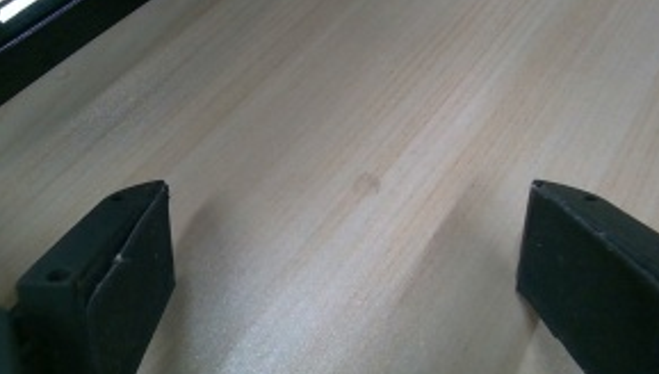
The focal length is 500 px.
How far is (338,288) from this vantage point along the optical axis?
4.11 inches

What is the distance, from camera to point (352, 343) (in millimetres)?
99

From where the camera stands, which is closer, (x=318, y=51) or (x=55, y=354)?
(x=55, y=354)

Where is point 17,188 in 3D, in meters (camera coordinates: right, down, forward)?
(-0.073, 0.000, 0.110)

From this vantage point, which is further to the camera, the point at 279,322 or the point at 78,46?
the point at 78,46

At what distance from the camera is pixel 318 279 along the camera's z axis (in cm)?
10.5

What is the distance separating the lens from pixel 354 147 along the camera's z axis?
12.1 cm

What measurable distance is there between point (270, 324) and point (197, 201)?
0.03 meters

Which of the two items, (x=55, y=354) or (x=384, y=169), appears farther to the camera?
(x=384, y=169)

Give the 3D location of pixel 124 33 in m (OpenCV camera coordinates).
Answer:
(-0.057, -0.043, 0.134)

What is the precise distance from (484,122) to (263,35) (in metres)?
0.06

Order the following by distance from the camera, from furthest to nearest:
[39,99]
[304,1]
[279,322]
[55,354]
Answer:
[304,1] > [39,99] > [279,322] > [55,354]

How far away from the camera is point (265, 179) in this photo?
0.379 ft

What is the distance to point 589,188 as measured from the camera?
11.9 cm

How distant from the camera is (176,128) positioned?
4.74 inches

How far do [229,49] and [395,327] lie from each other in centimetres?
8.4

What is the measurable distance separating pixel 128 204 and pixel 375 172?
5.8 centimetres

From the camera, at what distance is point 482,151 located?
0.402 feet

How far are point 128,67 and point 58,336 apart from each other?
86mm

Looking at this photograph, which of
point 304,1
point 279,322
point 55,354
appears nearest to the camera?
point 55,354

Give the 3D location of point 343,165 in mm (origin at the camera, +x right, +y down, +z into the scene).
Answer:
(3, -5, 119)

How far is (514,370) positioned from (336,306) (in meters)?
0.04

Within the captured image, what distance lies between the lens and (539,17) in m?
0.15
